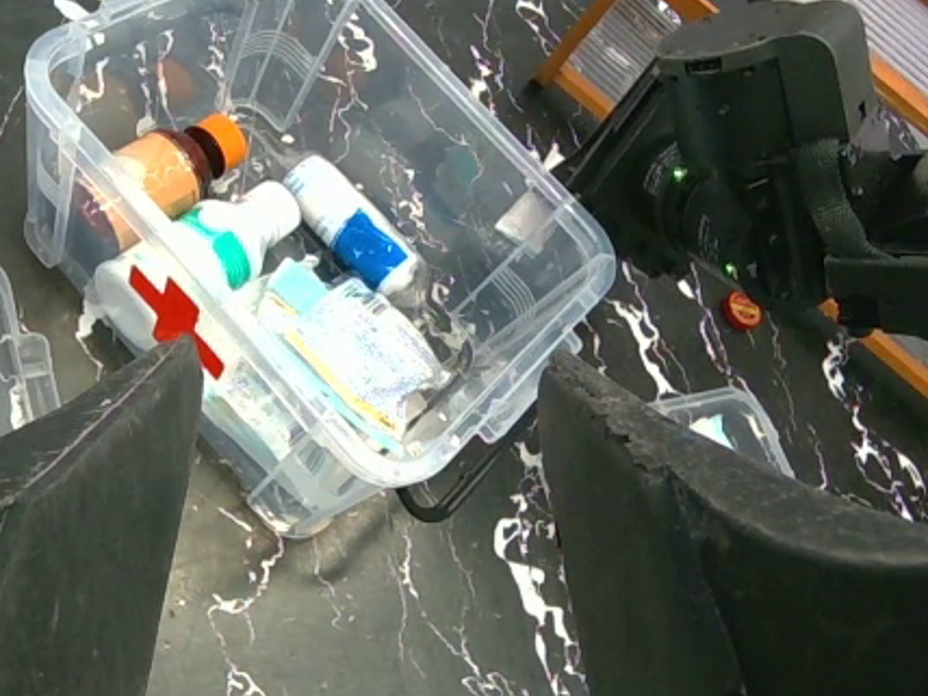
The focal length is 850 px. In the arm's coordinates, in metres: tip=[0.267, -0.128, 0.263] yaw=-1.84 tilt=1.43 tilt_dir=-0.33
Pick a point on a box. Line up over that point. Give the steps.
Box: at (276, 37)
Going straight down, the gripper lands at: (135, 596)
Error right in the image ≈ 0.021 m
Error up in the image ≈ 0.258 m
Image right, in the arm's axes = (cos(yaw), sin(yaw)) = (cos(-1.84), sin(-1.84)) = (-0.266, -0.964)
Image up, in the arm's axes = (-sin(yaw), cos(yaw)) = (0.964, -0.266)
Move = error right × image right + error up × image up = 0.021 × (-0.266, -0.964) + 0.258 × (0.964, -0.266) = (0.243, -0.089) m
Target = tip + move = (0.267, -0.128) + (0.243, -0.089) = (0.510, -0.217) m
Distance to move = √(0.243² + (-0.089)²) = 0.259 m
Lined up already (within 0.02 m)? 0.259 ≥ 0.02, so no
